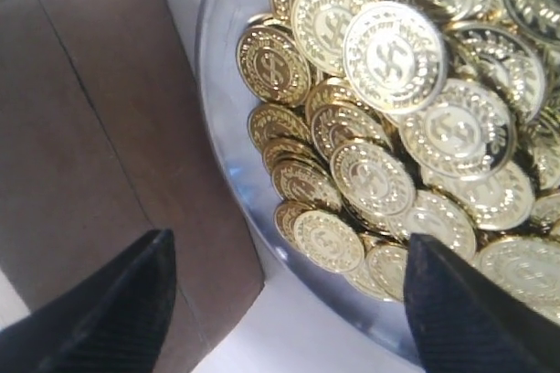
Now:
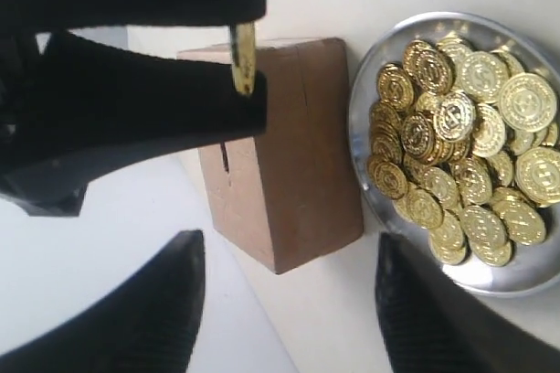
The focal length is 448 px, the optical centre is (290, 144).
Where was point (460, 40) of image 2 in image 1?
out of view
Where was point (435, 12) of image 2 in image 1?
out of view
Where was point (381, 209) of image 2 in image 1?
[296, 260]
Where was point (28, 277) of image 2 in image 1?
out of view
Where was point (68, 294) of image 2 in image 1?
out of view
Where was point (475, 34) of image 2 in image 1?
out of view
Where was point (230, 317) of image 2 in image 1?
out of view
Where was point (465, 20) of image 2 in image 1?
out of view
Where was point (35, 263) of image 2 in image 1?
out of view
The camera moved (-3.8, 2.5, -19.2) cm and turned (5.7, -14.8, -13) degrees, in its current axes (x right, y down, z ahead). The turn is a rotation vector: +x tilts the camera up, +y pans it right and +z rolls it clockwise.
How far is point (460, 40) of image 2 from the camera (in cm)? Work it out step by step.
Match in image 1: out of view, so can't triangulate
Depth by eye ≈ 29.1 cm
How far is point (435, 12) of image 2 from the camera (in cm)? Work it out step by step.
Match in image 1: out of view, so can't triangulate
Depth by eye ≈ 30.9 cm
